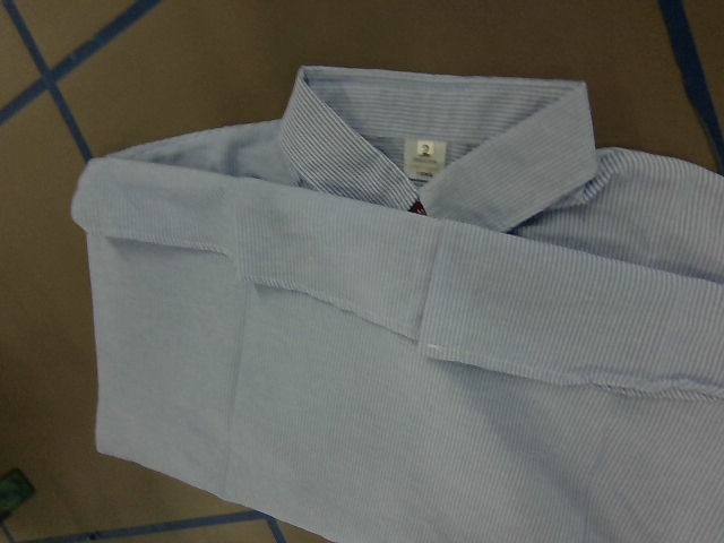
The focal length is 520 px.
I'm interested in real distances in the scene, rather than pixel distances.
Euclidean pixel (312,114)–pixel (63,345): 326 millimeters
measured depth of pixel (63,378): 483 millimeters
depth at pixel (332,455): 382 millimeters
pixel (312,114) distance from viewpoint: 321 millimeters
distance from pixel (303,74) to pixel (179,156): 109 millimeters
Euclidean pixel (63,378)–pixel (411,69): 415 millimeters
